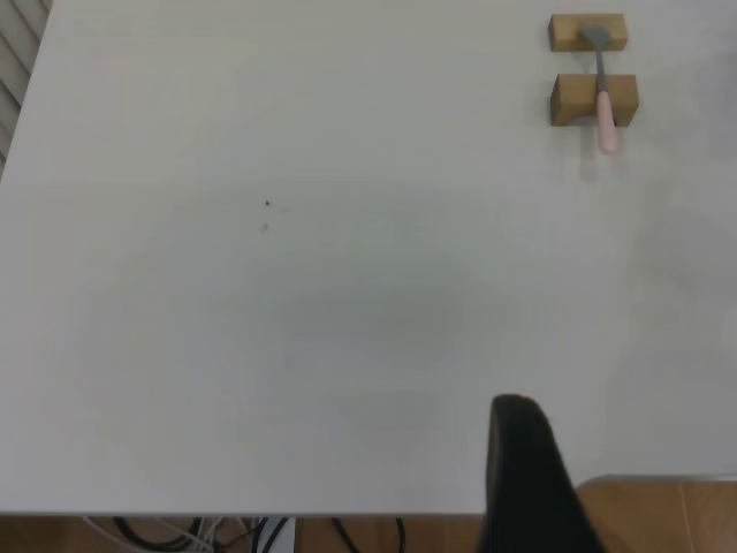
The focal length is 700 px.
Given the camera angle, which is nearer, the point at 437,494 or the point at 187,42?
the point at 437,494

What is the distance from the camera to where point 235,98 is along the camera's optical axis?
0.60 metres

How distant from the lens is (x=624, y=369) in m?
0.48

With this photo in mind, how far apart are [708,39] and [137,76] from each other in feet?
1.61

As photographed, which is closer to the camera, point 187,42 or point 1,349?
point 1,349

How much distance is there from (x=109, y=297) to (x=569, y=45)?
42.5 cm

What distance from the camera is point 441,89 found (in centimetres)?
59.5

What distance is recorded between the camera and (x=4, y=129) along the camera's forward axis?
605mm

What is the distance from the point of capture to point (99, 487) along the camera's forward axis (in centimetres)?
46.2

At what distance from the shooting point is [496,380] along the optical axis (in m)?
0.48

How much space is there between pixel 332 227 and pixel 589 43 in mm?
273

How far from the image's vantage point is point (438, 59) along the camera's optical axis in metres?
0.61

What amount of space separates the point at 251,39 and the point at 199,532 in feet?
3.11

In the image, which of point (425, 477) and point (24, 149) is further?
point (24, 149)

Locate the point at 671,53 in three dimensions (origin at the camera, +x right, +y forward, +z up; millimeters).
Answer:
(250, 604, 196)

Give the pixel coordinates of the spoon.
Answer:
[601,92]

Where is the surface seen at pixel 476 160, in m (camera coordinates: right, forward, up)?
(0.080, 0.563, 0.099)

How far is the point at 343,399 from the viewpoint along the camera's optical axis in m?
0.48
